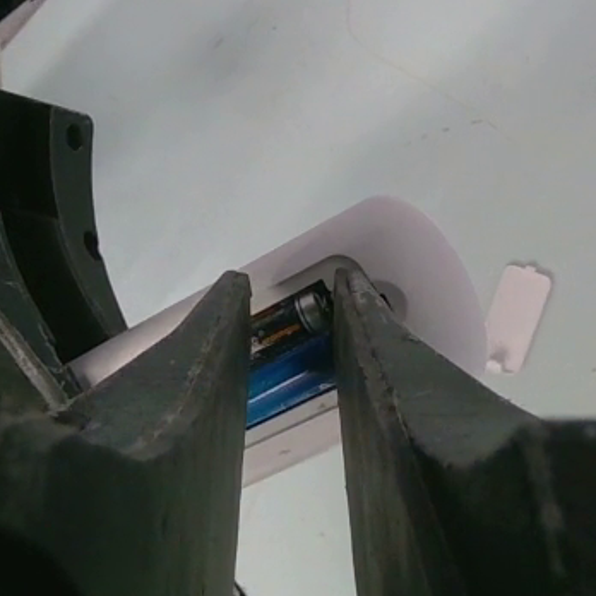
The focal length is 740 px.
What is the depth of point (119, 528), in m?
0.047
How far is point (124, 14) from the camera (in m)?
0.599
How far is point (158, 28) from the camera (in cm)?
58.1
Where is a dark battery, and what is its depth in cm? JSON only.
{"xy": [300, 307], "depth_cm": 15.2}
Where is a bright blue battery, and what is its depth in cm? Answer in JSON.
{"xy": [292, 384], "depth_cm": 15.2}
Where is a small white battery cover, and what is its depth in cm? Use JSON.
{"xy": [514, 315], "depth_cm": 42.5}
